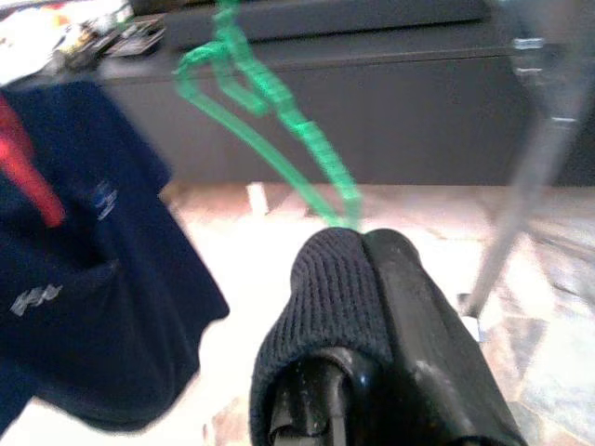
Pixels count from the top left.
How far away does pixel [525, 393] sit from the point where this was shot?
800 millimeters.
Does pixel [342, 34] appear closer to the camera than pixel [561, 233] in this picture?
Yes.
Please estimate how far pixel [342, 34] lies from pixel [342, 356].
930 millimeters.
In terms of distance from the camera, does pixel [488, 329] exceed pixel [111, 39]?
No.
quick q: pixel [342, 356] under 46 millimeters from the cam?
No.
